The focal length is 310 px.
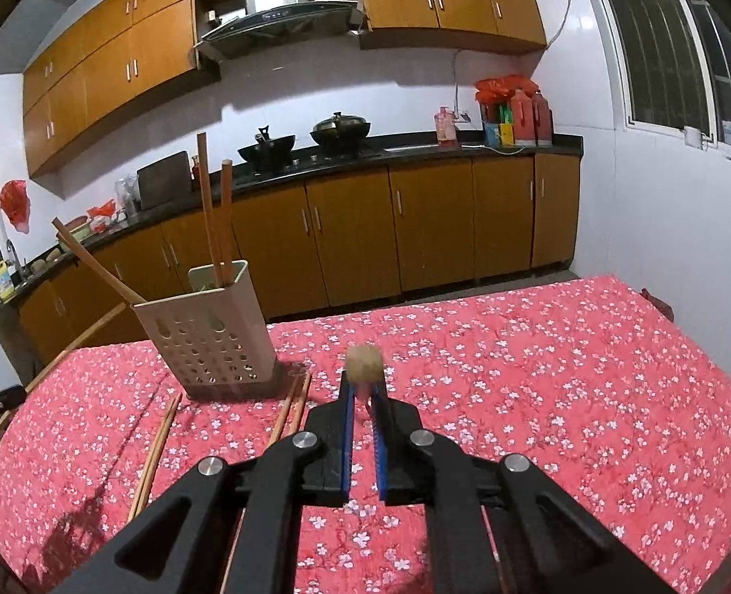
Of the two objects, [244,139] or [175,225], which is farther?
[244,139]

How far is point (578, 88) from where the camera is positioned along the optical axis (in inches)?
43.74

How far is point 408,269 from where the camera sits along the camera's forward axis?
156.9 cm

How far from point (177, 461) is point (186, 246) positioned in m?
1.369

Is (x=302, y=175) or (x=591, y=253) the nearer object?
(x=302, y=175)

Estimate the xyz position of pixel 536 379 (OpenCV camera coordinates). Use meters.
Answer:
(0.188, 0.090, 0.290)

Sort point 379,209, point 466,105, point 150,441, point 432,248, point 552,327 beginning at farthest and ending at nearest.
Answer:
point 466,105 > point 432,248 > point 379,209 > point 552,327 > point 150,441

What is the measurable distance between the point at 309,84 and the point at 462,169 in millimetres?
1076

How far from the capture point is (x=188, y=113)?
1476 millimetres

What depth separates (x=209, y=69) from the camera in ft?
4.020

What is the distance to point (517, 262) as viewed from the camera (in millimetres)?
1621

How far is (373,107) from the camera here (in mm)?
1641

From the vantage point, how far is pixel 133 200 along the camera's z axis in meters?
1.595

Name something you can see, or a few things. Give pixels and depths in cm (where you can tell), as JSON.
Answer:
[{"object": "holder", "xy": [205, 328], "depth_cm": 27.2}, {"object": "chopstick", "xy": [364, 369]}, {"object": "red floral tablecloth", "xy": [537, 377], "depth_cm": 29.2}]

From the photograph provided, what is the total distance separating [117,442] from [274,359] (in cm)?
24.9

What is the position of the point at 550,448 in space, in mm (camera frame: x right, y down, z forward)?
(167, 135, 213)

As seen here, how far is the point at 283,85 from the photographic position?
150.5cm

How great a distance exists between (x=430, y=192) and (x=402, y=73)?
0.931 meters
